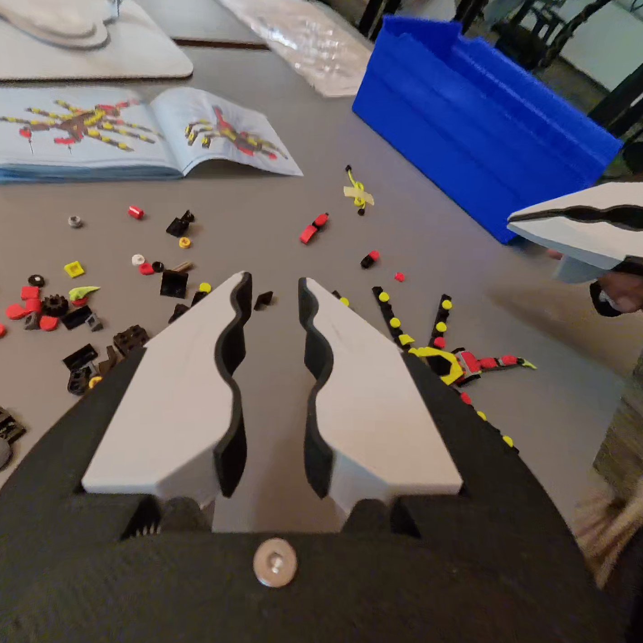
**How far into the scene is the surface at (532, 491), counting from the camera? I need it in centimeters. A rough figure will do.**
About 7 cm.

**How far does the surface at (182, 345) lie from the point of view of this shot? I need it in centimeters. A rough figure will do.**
Looks like 9 cm.

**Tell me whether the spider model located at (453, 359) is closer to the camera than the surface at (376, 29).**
Yep.

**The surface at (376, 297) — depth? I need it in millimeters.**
Estimated at 311 mm.

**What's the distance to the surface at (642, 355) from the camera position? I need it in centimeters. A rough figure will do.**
200 cm or so.

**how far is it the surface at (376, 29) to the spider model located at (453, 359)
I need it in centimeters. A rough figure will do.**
Looks like 341 cm.

